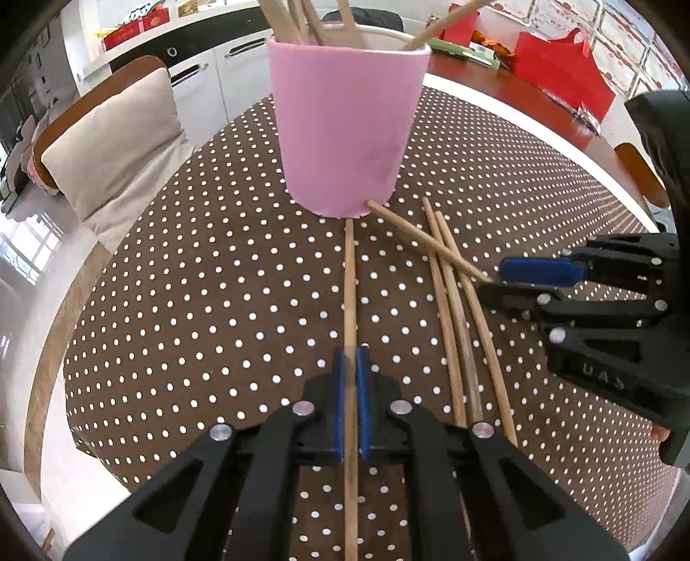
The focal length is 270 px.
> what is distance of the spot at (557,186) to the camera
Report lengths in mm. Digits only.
221
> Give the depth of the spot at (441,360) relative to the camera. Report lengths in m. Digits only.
0.132
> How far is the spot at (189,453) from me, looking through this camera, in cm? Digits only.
5.2
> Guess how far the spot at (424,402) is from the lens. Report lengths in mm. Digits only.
121
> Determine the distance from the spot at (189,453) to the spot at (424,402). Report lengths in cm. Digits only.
10.8
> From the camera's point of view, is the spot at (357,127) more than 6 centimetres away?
yes
